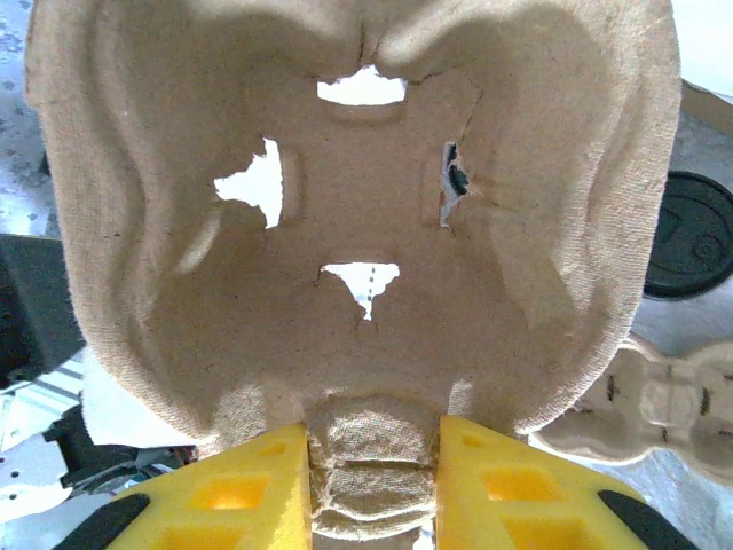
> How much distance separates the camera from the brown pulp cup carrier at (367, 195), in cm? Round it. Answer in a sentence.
The brown pulp cup carrier at (367, 195) appears at a camera distance of 11cm.
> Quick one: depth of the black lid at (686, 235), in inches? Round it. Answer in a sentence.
The distance between the lens and the black lid at (686, 235) is 11in.
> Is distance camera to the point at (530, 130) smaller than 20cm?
Yes.
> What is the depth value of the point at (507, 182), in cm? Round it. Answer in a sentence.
The distance from the camera to the point at (507, 182) is 10cm.
